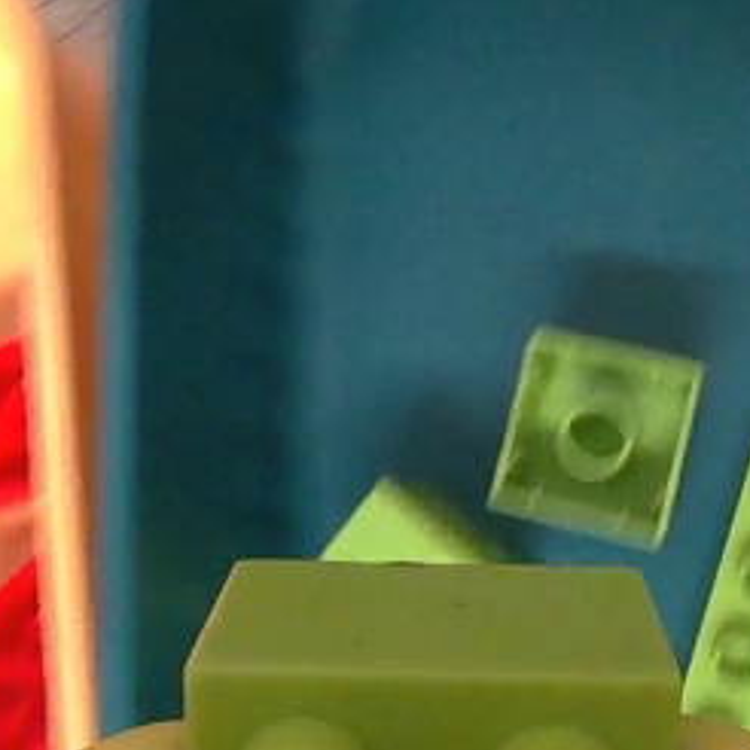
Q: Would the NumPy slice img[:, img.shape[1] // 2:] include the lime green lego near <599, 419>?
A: Yes
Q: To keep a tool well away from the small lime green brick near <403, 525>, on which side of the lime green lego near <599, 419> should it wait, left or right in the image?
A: Right
